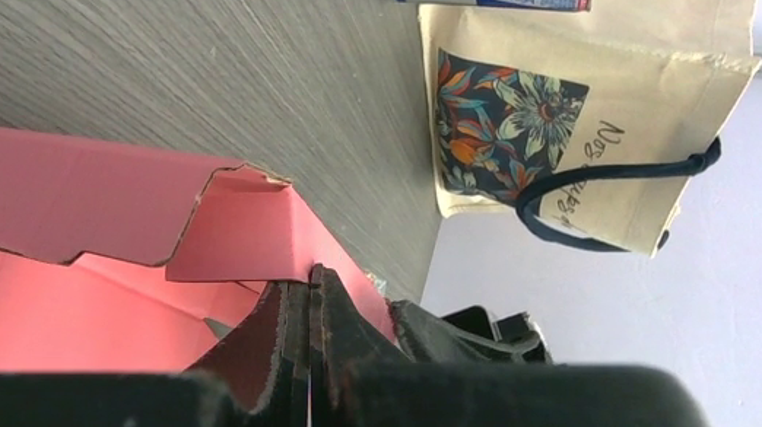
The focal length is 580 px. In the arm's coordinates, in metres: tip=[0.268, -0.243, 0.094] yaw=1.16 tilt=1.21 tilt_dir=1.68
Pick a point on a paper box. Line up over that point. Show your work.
Paper box: at (111, 302)
Spot straight below the gripper: (69, 233)
Gap right in the image ~ 0.009 m
Gap up in the image ~ -0.028 m
Image right, in the arm's axes = (cos(yaw), sin(yaw)) = (cos(1.16), sin(1.16)) = (0.399, 0.917)
Image up, in the arm's axes = (-sin(yaw), cos(yaw)) = (-0.917, 0.399)
Move = gap right * image right + gap up * image up = 0.009 * (0.399, 0.917) + (-0.028) * (-0.917, 0.399) = (0.029, -0.003) m
Target = tip + move = (0.268, -0.243) + (0.029, -0.003) = (0.297, -0.246) m
Distance to move = sqrt(0.029**2 + (-0.003)**2) = 0.029 m
Lined up before moving (within 0.02 m)? 0.029 >= 0.02, so no
